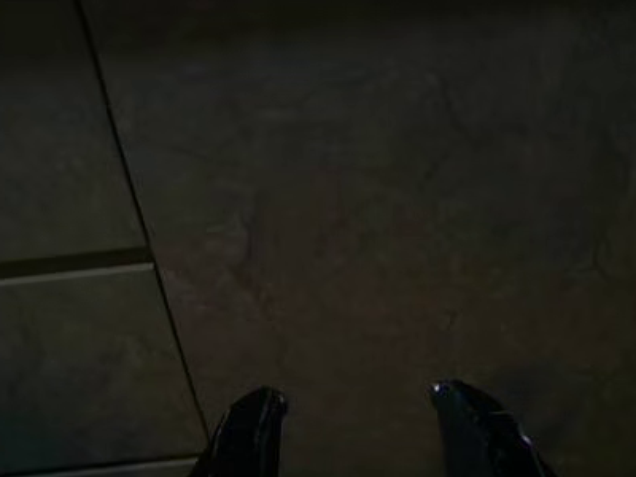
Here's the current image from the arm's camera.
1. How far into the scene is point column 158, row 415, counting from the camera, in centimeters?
Approximately 57.1 cm.
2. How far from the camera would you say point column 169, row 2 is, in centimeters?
Depth: 34.8 cm.
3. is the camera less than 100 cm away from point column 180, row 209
Yep
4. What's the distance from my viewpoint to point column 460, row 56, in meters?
Its depth is about 0.382 m.
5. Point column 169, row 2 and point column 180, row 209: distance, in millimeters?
My estimate is 137 mm.
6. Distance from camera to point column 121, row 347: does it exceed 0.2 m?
Yep
